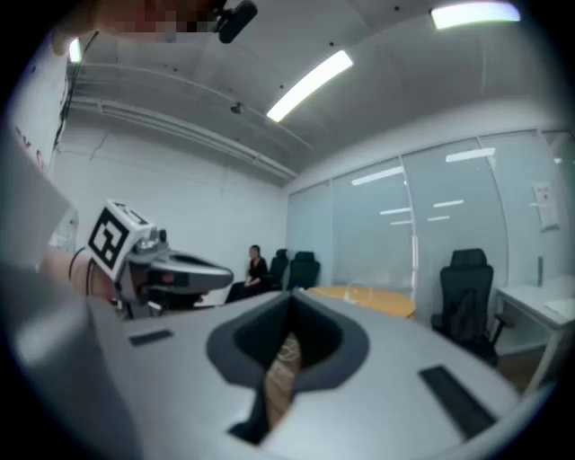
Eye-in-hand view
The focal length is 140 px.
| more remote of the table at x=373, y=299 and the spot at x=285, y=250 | The spot at x=285, y=250. |
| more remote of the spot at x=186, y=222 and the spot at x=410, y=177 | The spot at x=186, y=222. |
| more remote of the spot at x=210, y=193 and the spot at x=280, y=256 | The spot at x=280, y=256. |
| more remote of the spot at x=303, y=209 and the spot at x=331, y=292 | The spot at x=303, y=209. |
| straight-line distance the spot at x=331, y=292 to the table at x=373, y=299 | 40 cm. |
